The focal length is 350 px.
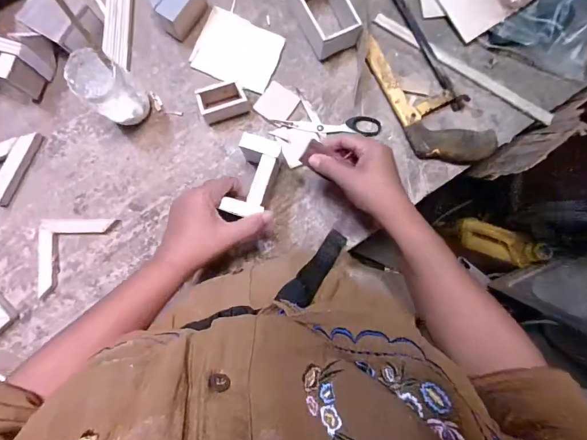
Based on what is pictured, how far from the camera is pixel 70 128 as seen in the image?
0.493 metres

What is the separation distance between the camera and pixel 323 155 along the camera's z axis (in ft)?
1.299

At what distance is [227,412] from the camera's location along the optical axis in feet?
0.623

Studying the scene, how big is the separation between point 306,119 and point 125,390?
1.284 ft

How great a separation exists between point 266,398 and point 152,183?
14.80 inches

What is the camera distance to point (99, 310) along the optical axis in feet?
1.127

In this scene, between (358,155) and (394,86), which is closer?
(358,155)

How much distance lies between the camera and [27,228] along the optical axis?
490 mm

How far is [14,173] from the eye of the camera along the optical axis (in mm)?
482

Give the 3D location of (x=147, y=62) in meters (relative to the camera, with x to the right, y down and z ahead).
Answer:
(-0.213, -0.232, 0.498)

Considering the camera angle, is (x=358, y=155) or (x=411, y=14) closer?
(x=358, y=155)

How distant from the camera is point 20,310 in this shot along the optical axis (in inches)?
19.15

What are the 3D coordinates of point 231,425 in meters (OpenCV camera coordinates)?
(-0.031, 0.102, 0.183)

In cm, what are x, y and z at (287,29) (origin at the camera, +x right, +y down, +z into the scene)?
(-0.9, -28.1, 49.3)

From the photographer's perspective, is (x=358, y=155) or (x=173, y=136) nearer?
(x=358, y=155)

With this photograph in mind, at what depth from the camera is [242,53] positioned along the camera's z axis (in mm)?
497

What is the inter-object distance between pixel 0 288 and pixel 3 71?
283mm

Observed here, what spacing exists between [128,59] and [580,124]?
0.637 m

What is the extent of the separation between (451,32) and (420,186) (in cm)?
23.6

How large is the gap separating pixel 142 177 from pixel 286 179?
20.2 cm

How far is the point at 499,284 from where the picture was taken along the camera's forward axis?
1.004 m
